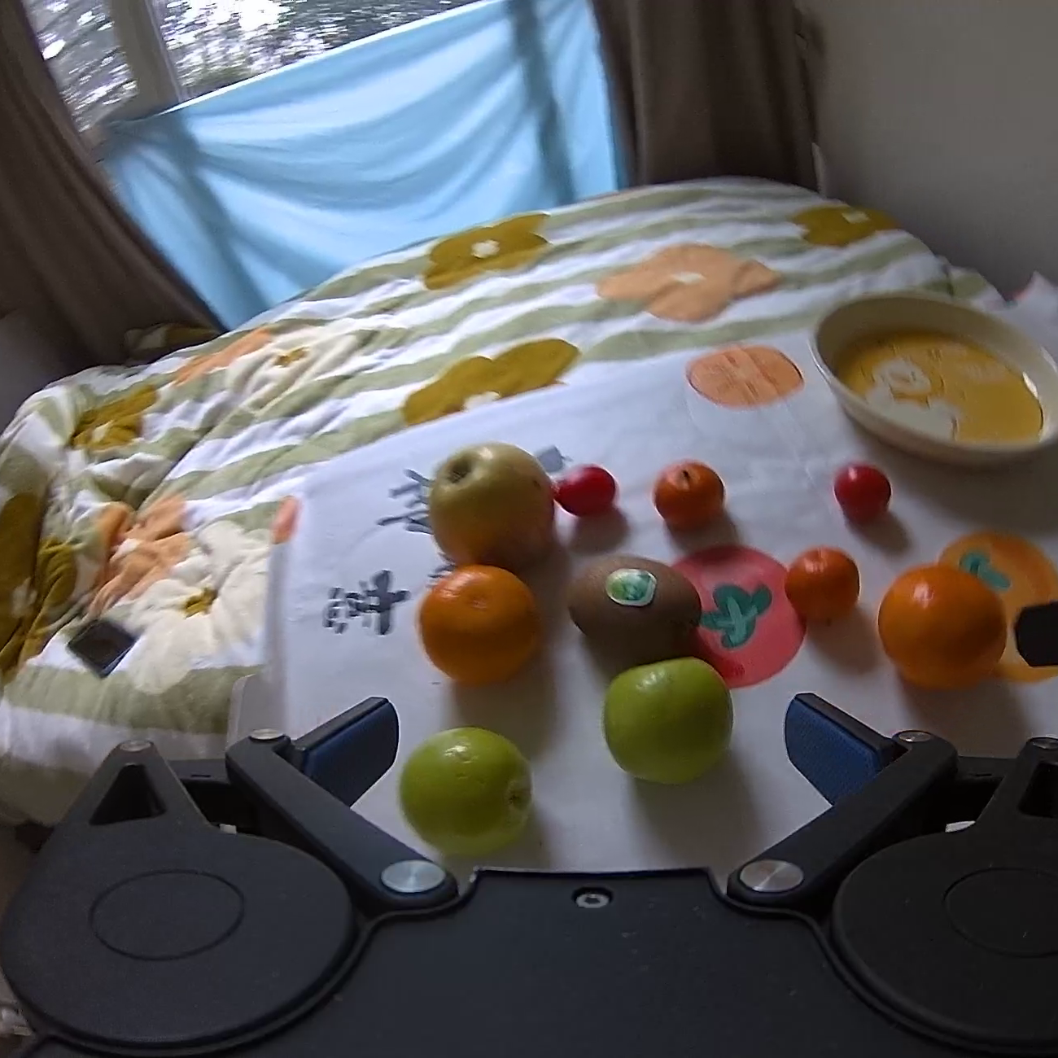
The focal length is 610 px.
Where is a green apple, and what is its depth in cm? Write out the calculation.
Location: (668, 714)
Endpoints: (605, 734), (731, 711)
Size in pixels = sqrt((731 - 605)**2 + (734 - 711)**2) = 128 px
Physical size ~ 5.1 cm
Depth = focal length * physical size / size in pixels = 610 * 5.1 / 128 = 24.3 cm
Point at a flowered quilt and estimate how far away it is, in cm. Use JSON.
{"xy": [135, 501], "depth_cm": 82.6}
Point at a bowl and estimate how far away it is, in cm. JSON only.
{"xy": [872, 313], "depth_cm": 41.9}
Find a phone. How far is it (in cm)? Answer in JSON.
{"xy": [98, 644], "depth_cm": 63.1}
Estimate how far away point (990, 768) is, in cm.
8.3
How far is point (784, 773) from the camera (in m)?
0.24
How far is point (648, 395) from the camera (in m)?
0.42
